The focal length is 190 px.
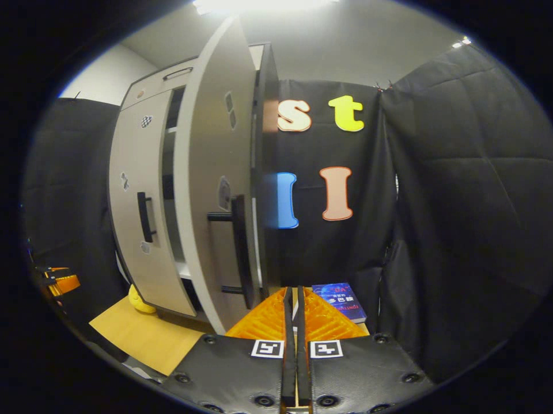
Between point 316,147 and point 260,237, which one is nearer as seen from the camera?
point 260,237

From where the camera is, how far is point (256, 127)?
33.9cm

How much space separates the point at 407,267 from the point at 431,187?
0.479 meters

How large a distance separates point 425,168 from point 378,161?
0.337 m

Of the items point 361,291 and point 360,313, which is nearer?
point 360,313

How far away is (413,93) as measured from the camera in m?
0.514

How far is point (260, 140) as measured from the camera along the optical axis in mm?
342

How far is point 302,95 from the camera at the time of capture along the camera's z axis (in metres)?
0.875

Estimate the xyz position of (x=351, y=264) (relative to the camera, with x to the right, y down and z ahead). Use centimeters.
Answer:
(43.6, 38.8, 96.5)

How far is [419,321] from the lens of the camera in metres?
0.497

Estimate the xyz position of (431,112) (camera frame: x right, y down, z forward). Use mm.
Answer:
(603, -448, 440)

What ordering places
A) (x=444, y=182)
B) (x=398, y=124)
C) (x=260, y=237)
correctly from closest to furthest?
(x=260, y=237)
(x=444, y=182)
(x=398, y=124)

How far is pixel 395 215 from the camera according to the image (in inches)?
32.46

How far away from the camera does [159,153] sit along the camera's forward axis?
1.218 feet

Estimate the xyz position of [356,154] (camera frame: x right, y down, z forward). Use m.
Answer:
(0.423, -0.324, 0.888)

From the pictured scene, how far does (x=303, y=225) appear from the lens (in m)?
0.930

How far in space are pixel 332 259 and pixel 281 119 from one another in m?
0.905

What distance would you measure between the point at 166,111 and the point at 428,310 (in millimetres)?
1247

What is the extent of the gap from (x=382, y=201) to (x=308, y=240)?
0.465 meters

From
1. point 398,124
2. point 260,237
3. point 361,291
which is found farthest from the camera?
point 361,291

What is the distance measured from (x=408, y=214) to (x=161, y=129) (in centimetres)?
103.1

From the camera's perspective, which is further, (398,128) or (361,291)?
(361,291)

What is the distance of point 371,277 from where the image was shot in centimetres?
88.3
